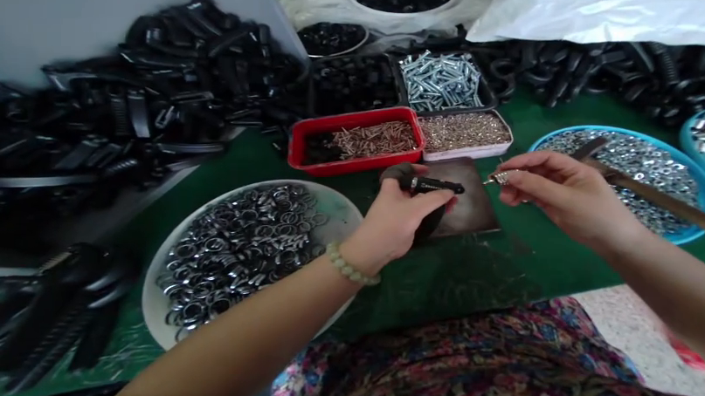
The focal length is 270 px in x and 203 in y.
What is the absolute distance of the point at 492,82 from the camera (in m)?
0.42

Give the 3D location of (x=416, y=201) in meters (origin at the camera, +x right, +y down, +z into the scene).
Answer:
(0.062, 0.005, 0.258)

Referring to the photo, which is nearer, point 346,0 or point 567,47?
point 567,47

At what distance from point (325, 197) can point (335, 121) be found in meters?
0.16

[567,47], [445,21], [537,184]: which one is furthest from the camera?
[445,21]

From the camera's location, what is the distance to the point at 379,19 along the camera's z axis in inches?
20.35

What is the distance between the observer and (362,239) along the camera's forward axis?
0.26 m

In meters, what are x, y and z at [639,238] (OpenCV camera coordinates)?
(0.220, 0.045, 0.181)

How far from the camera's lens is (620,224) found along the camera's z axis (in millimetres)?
181

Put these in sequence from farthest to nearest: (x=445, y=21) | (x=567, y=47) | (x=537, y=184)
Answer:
(x=445, y=21) → (x=567, y=47) → (x=537, y=184)

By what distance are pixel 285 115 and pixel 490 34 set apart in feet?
1.39

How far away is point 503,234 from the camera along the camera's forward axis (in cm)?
35.4

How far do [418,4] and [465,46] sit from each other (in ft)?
0.57

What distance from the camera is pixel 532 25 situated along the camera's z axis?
31.4 cm

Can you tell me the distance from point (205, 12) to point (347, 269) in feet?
2.02

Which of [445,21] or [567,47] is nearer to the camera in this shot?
[567,47]

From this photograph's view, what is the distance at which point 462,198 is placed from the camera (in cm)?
37.2

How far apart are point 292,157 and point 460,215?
267 millimetres

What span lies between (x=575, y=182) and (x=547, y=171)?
0.087 feet

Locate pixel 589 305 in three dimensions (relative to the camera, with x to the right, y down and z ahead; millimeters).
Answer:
(824, 503, 906)

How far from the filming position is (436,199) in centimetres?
25.9

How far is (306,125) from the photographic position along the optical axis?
0.43 meters
